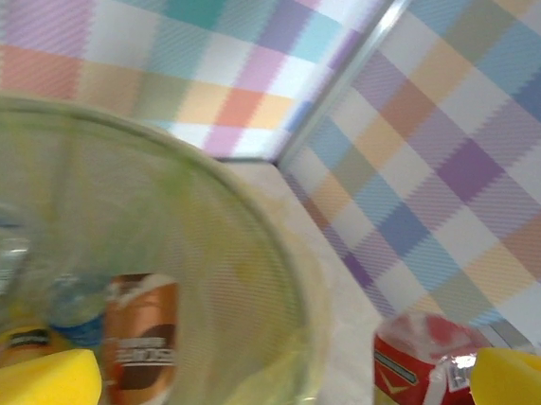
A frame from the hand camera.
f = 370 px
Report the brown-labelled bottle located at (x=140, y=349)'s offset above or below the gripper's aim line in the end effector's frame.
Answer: Move the gripper 13.4 cm down.
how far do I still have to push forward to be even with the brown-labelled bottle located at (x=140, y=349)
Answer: I'd say 14.5 cm.
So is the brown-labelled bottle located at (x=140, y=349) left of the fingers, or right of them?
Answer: left
